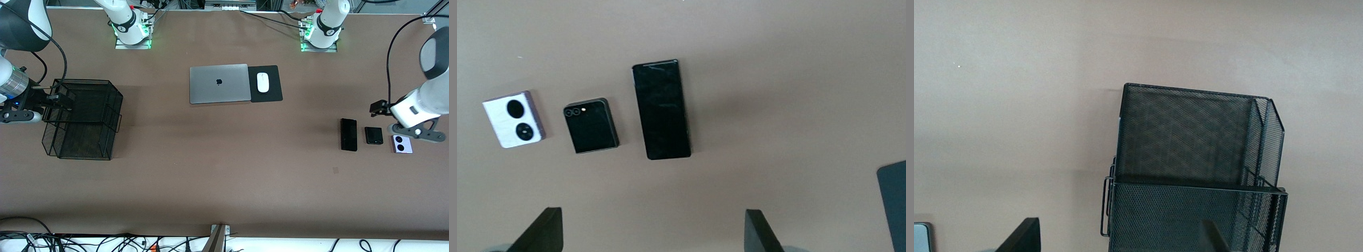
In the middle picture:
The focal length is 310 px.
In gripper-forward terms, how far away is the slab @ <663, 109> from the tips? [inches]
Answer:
12.2 in
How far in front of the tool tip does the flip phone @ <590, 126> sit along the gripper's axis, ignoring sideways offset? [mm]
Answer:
329 mm
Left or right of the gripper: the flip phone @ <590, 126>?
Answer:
left
